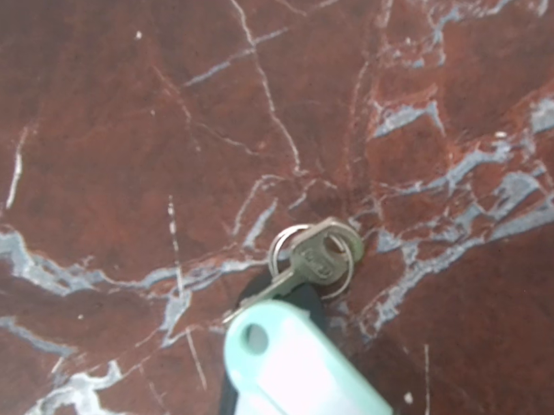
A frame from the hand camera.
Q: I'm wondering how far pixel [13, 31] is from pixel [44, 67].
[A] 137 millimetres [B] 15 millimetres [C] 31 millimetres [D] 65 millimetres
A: [B] 15 millimetres
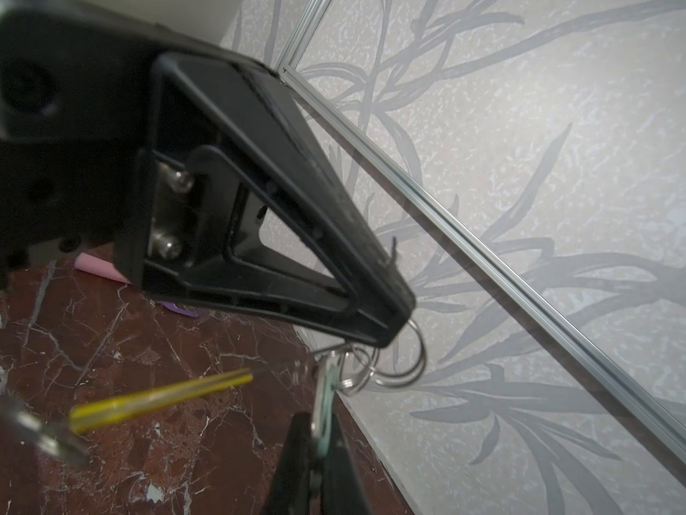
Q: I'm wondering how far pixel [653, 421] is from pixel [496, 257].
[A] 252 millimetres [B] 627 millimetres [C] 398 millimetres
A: [A] 252 millimetres
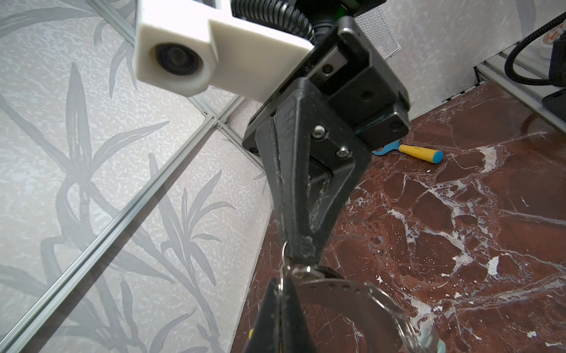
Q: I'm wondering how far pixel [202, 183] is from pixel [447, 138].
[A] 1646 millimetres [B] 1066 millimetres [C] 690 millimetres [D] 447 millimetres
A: [C] 690 millimetres
